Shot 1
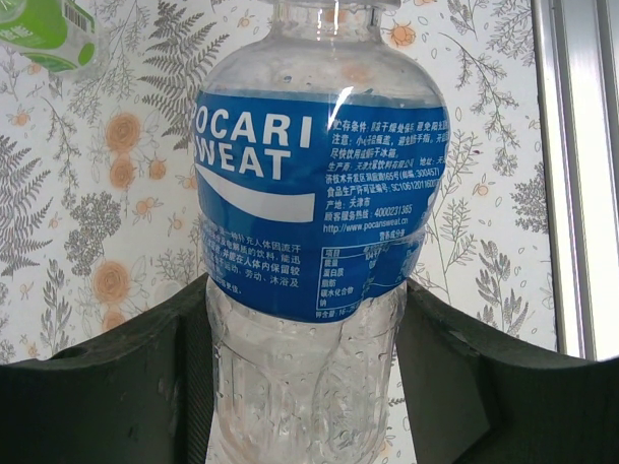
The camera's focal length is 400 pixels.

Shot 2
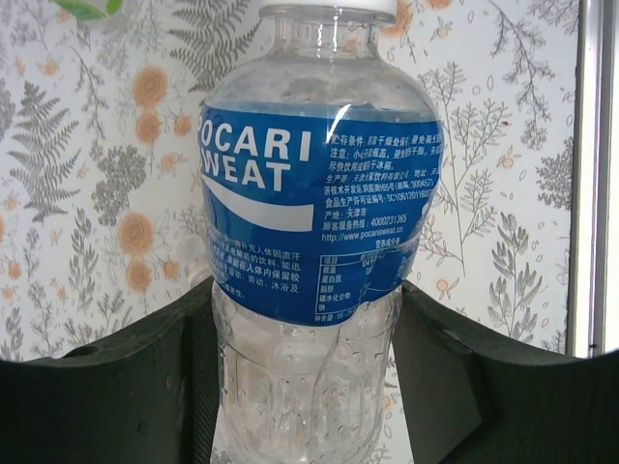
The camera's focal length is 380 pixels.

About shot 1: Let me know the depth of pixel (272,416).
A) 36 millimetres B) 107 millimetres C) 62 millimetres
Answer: B)
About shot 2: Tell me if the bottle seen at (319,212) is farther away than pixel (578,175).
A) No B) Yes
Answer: A)
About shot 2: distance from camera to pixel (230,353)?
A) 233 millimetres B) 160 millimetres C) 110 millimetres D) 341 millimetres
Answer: C)
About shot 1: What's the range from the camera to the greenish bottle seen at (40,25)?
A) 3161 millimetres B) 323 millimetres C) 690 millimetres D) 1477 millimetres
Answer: B)
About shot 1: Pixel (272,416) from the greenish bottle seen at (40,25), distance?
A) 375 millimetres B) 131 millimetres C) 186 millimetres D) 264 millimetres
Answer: A)
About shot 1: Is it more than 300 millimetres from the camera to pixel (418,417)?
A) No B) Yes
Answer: A)
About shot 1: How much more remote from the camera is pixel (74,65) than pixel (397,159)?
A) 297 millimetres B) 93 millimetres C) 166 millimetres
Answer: A)
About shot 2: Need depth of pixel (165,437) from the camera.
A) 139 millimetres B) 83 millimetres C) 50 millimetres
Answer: B)
